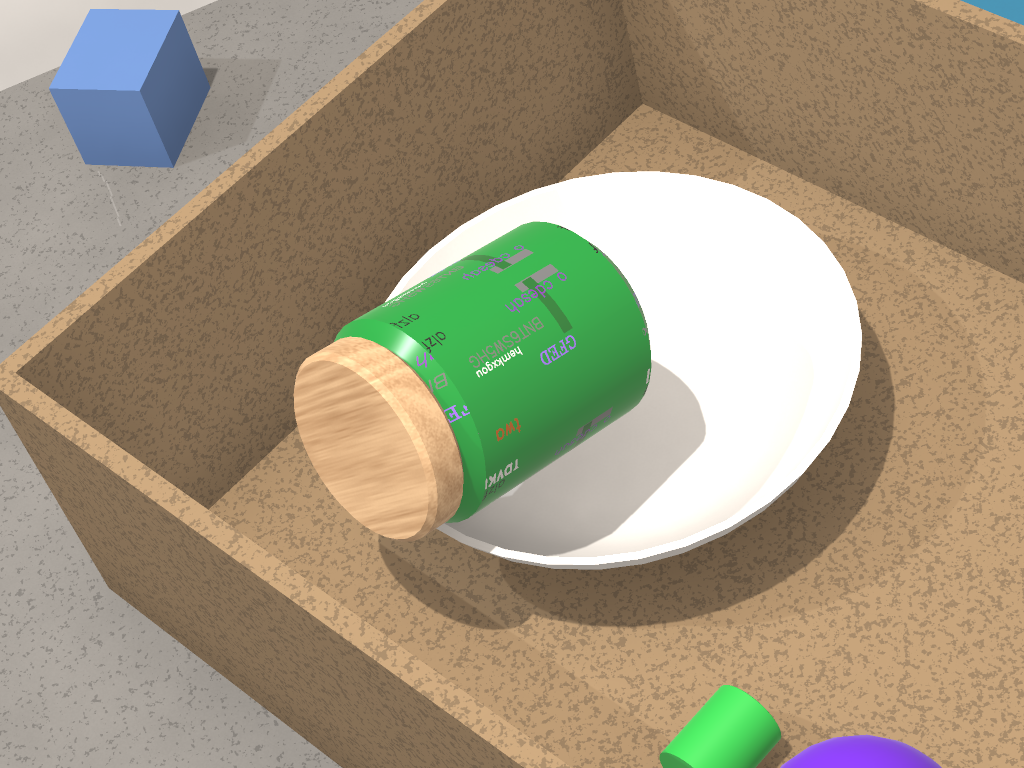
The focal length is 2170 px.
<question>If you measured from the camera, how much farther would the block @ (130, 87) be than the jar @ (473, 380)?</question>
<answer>222 mm</answer>
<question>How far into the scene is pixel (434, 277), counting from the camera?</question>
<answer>707 mm</answer>
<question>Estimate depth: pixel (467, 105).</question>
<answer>805 mm</answer>
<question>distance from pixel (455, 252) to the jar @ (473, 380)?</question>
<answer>136 mm</answer>
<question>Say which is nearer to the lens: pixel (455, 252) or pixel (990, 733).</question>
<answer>Pixel (990, 733)</answer>
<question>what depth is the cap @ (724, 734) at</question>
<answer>667 mm</answer>
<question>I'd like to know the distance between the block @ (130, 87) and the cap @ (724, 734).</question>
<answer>391 mm</answer>
